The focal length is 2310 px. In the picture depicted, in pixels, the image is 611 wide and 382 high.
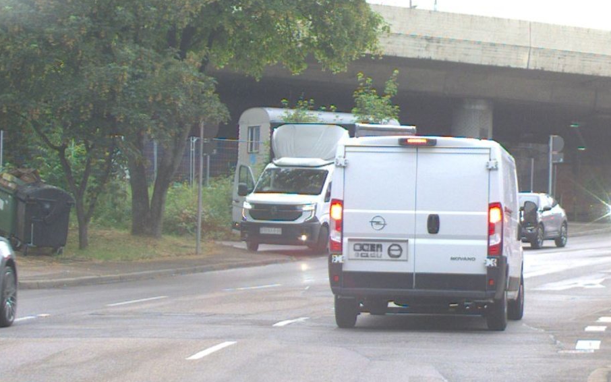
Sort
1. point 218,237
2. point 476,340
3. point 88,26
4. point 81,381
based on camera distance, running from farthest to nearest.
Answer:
point 218,237, point 88,26, point 476,340, point 81,381

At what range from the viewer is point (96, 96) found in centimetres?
4708

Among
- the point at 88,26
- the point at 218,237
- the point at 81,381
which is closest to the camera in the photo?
the point at 81,381

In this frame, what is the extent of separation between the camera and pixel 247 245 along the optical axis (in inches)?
2247

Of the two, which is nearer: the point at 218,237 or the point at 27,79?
the point at 27,79

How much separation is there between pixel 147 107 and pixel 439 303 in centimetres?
2114

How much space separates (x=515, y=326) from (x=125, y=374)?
773cm

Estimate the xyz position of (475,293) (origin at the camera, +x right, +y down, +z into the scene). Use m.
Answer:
(1.92, 1.15, 26.01)

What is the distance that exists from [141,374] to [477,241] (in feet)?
22.9

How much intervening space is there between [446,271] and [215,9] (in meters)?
22.7

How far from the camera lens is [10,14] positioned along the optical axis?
48314mm

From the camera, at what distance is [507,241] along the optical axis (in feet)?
85.2

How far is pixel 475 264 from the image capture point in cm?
2604

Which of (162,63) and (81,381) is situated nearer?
(81,381)

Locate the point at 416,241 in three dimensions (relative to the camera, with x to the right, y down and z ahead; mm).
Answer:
(1257, 566, 26133)

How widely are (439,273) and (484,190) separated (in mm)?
1055

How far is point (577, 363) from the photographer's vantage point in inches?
876

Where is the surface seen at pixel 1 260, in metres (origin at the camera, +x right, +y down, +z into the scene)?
(-3.42, 0.78, 25.96)

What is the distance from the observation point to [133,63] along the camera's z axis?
47.8 metres

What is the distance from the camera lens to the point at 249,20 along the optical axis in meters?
52.0

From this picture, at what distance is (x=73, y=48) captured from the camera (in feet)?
154

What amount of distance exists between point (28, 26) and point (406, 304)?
20.7 metres

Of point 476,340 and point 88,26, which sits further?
point 88,26
